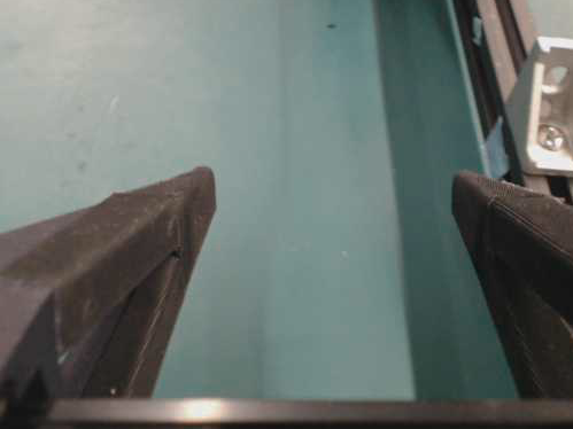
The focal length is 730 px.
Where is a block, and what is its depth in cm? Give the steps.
Position in the image: (559, 108)
Opposite edges: (544, 176), (559, 38)
Size in the image = √((559 − 544)² + (176 − 38)²) = 139 px
Actual size ≈ 3.9 cm
Distance = focal length × actual size / size in the image = 730 × 3.9 / 139 = 20.5 cm
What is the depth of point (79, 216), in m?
0.120
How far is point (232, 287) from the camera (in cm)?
21.2
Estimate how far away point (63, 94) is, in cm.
25.2
